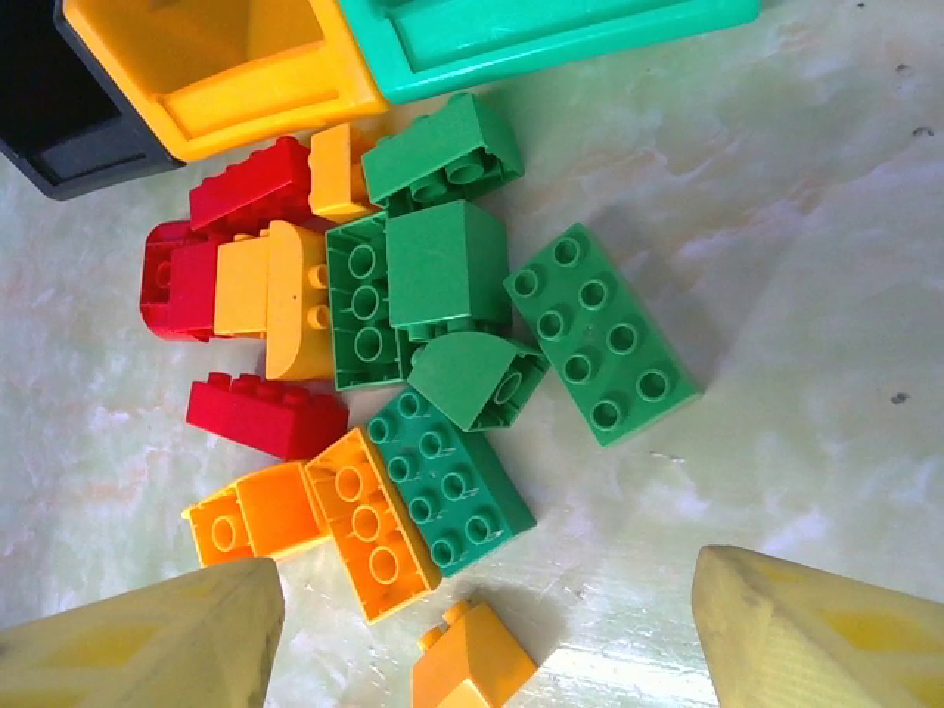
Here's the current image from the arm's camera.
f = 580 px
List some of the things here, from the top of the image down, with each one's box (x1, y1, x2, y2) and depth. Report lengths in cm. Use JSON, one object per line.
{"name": "yellow plastic bin", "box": [63, 0, 388, 161], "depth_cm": 26.6}
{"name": "black plastic bin", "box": [0, 0, 181, 199], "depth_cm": 30.3}
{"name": "green toy block", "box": [361, 93, 524, 217], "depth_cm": 18.7}
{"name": "orange toy block", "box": [308, 124, 378, 224], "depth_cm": 21.4}
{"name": "red toy block", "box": [190, 136, 333, 236], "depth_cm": 23.2}
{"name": "green toy block", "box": [386, 201, 512, 342], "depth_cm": 18.7}
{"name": "green toy block", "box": [326, 212, 416, 391], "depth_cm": 21.8}
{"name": "red toy block", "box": [139, 221, 227, 342], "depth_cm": 25.7}
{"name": "orange toy block", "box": [263, 221, 333, 381], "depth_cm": 21.8}
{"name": "green toy block", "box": [504, 224, 699, 447], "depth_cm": 17.2}
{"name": "orange toy block", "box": [214, 235, 270, 338], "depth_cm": 23.6}
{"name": "green toy block", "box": [407, 332, 549, 432], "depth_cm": 17.9}
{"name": "red toy block", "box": [186, 372, 348, 462], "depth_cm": 21.9}
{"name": "green toy block", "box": [367, 388, 535, 577], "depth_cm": 19.4}
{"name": "orange toy block", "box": [305, 428, 441, 624], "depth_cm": 20.6}
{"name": "orange toy block", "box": [183, 462, 329, 568], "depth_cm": 21.4}
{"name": "orange toy block", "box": [412, 600, 537, 708], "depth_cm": 18.0}

